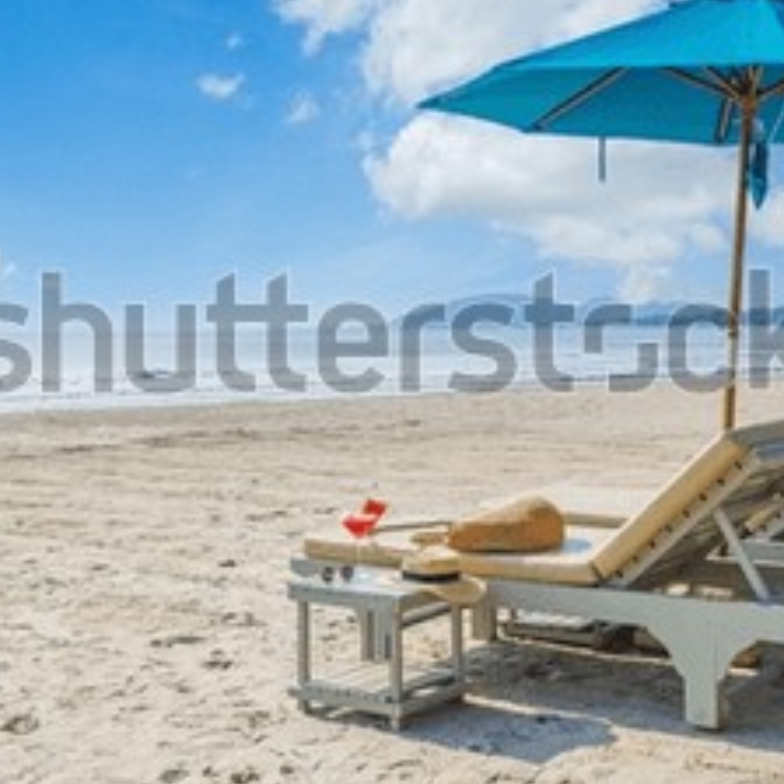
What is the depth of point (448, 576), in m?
5.039
